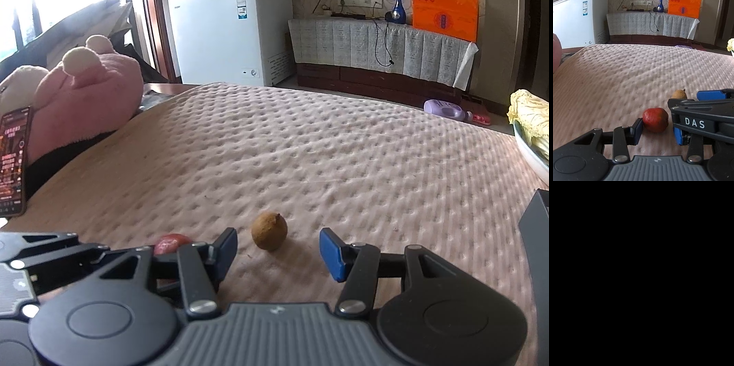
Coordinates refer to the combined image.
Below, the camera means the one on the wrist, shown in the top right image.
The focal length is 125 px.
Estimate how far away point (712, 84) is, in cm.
26.7
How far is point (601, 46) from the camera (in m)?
0.401
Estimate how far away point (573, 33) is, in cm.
126.8
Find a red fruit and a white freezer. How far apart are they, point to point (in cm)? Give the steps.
Red fruit: at (655, 120), depth ≈ 14.2 cm
White freezer: at (576, 19), depth ≈ 114.4 cm
Offset across the image ≈ 142.4 cm
Depth offset = 114.4 − 14.2 = 100.2 cm
Distance = √(offset across the image² + depth offset²) = √(142.4² + 100.2²) = 174.1 cm
